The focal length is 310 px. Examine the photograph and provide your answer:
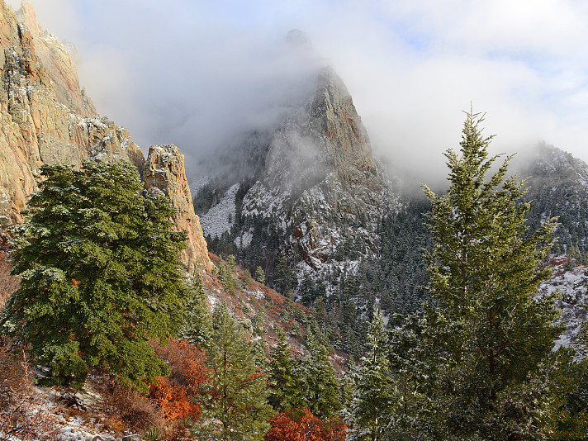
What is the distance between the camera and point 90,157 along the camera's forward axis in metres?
69.3

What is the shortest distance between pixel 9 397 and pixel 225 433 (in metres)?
7.31

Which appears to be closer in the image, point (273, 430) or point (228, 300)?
point (273, 430)

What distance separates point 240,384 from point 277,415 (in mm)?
9586

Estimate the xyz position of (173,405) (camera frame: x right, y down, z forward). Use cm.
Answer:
(-619, 945, 1550)

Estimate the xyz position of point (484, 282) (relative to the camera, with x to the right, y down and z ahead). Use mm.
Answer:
(5507, 1810, 9137)

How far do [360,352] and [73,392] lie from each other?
72976mm

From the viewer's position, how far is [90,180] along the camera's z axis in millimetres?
12892

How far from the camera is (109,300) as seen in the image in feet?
40.6

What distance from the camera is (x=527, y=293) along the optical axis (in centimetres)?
853

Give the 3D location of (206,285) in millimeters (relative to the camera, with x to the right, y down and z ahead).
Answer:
(-17902, 13131, 61835)

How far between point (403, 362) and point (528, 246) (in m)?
5.11

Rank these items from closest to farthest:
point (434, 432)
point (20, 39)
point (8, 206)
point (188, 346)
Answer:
point (434, 432) → point (188, 346) → point (8, 206) → point (20, 39)

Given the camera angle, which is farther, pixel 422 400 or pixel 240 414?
pixel 240 414

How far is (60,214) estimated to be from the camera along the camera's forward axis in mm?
12126

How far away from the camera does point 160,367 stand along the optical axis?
570 inches

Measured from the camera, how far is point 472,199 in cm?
1023

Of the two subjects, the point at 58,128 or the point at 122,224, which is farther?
the point at 58,128

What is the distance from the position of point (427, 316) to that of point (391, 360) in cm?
178

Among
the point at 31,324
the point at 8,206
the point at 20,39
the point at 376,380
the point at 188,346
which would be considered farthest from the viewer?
the point at 20,39

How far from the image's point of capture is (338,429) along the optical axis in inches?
962

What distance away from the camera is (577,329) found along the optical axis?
210 ft

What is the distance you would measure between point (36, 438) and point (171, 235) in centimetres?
923
